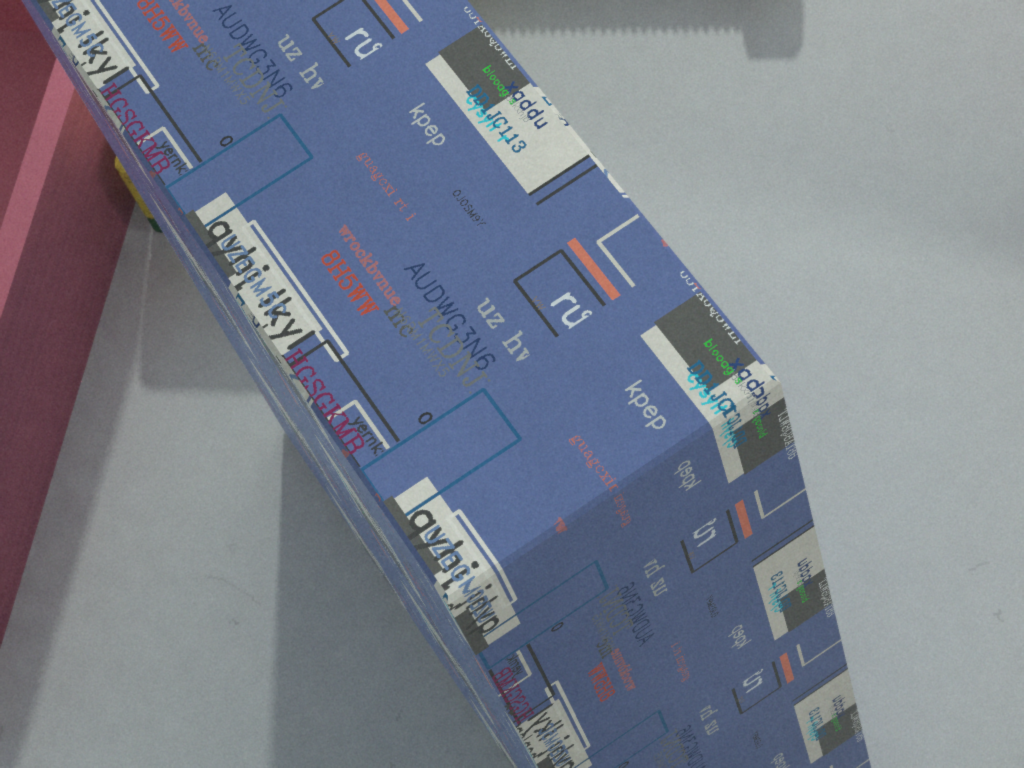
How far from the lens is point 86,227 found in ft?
2.099

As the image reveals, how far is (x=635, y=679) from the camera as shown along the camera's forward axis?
42.3 centimetres

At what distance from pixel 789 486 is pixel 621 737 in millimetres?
61

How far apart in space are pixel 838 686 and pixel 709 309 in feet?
0.385

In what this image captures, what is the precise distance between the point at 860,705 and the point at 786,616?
13.5 centimetres

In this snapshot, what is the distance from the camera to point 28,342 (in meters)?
0.615

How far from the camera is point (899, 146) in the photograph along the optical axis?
2.066 feet

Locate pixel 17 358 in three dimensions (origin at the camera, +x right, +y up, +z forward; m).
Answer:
(-0.114, 0.006, 0.610)

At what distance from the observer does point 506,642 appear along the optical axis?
1.272 ft

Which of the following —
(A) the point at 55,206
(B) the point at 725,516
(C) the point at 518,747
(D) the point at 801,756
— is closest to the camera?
(B) the point at 725,516

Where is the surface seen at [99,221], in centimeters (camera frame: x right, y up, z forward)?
(-10.1, 4.0, 64.7)

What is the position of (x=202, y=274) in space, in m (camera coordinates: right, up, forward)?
(-0.056, 0.020, 0.477)

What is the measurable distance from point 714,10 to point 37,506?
20.7 centimetres

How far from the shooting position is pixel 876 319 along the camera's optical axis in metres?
0.609

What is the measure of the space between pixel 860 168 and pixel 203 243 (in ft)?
0.856

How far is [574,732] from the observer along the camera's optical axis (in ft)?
1.396

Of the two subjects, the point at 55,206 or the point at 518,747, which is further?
the point at 55,206

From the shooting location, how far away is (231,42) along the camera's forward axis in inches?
16.61

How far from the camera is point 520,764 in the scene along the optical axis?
1.669ft

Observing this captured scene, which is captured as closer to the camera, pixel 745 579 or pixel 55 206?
pixel 745 579

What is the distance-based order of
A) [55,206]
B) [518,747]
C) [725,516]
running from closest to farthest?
[725,516]
[518,747]
[55,206]

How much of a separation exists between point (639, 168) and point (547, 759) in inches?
9.59
